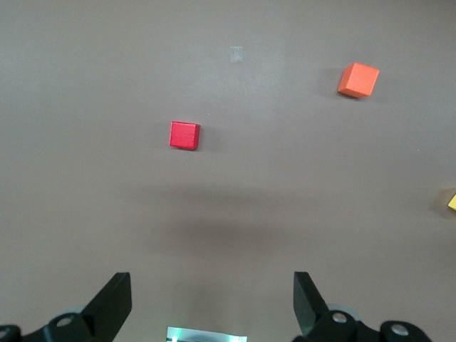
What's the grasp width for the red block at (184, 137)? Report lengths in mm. My estimate is 54 millimetres.
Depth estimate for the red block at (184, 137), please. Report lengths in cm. It's about 54.2 centimetres away.
